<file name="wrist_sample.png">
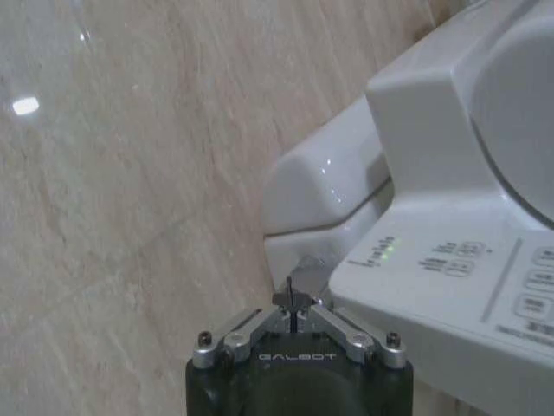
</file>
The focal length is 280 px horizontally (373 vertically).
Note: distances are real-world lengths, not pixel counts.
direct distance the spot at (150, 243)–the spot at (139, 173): 5.7 cm
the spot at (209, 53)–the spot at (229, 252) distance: 19.5 cm
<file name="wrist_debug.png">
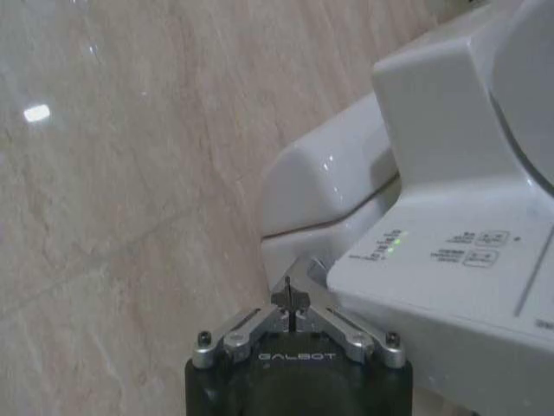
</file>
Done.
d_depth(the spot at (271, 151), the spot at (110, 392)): 14.4 cm
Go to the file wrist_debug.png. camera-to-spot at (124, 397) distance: 23.4 cm
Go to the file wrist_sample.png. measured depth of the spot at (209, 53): 36.0 cm
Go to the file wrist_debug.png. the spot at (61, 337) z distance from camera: 22.2 cm
